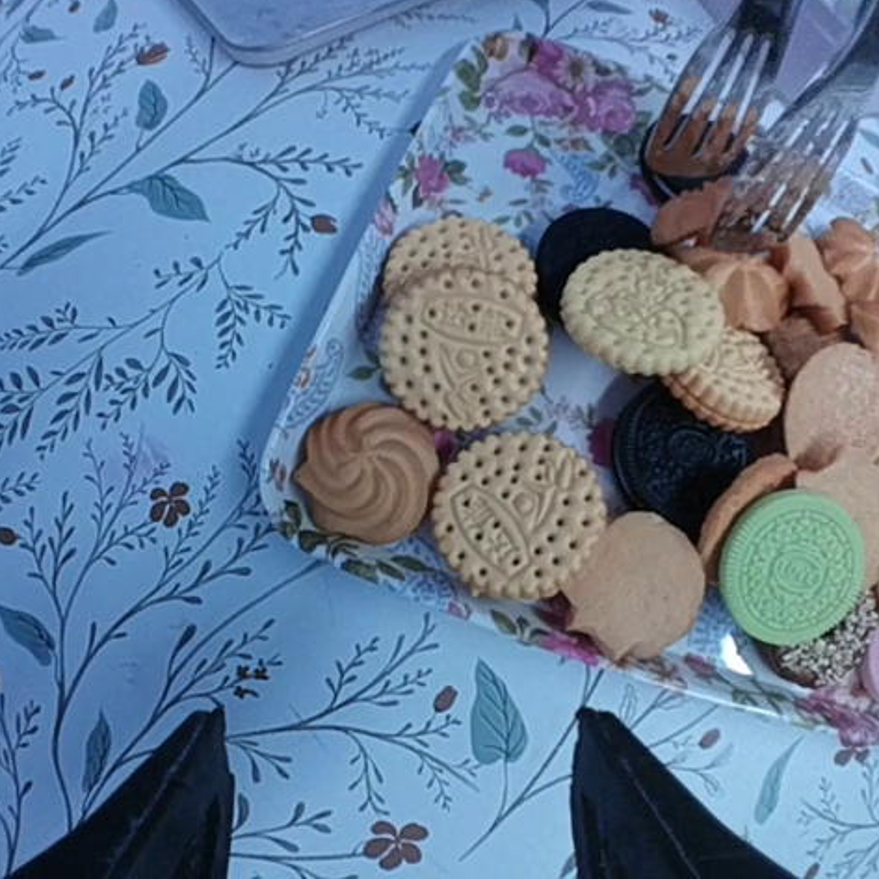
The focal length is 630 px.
**Cropping away the half of the image without the cookies, which half would be kept, left or right?**
right

**If this image were projected onto a see-through screen, is the cookies on the left or right for viewers on the projector's side?**
right

